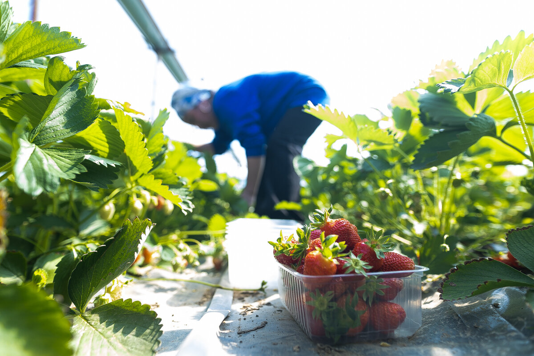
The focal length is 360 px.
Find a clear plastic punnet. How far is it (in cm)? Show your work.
Position in the image: (353, 304)
Opposite edges: (282, 301), (421, 307)
Span in the image = sqrt((421 - 282)^2 + (307 - 301)^2) = 139 px
True span: about 15.6 cm
Depth = focal length * true span / span in the image = 360 * 15.6 / 139 = 40.4 cm
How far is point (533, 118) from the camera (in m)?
0.522
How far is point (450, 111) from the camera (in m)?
0.553
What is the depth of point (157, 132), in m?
0.536
